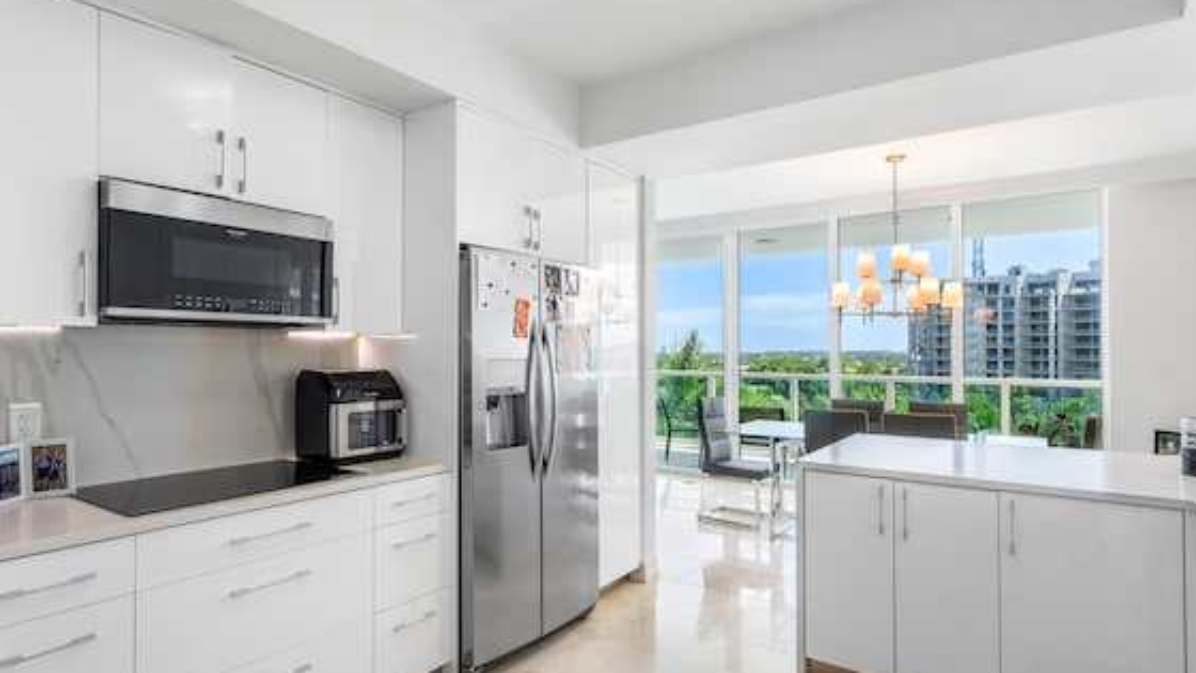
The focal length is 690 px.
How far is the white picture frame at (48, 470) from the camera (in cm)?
210.5
